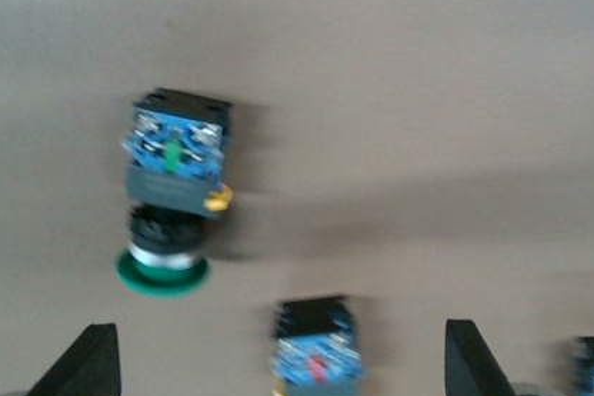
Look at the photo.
Q: how far to the green-capped button near (174, 190) from gripper tips in each direction
A: left: 4.5 cm / up: 3.3 cm / forward: 4.9 cm
Q: From the fingertips, how far forward (along the gripper axis) is the yellow-capped button near (319, 368)?
A: about 6.9 cm
Q: Is the closest approach of the TCP's axis to the yellow-capped button near (319, 368) within 2 cm? Reply YES or NO.
A: NO
